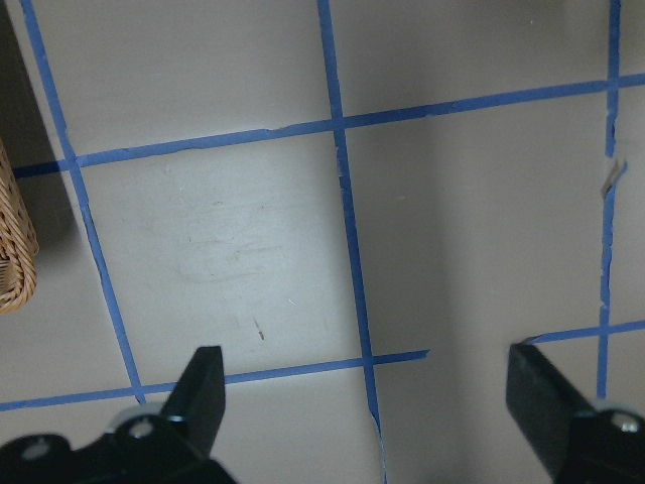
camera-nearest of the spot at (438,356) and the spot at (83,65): the spot at (83,65)
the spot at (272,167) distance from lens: 42.5 cm
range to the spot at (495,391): 49.7 cm
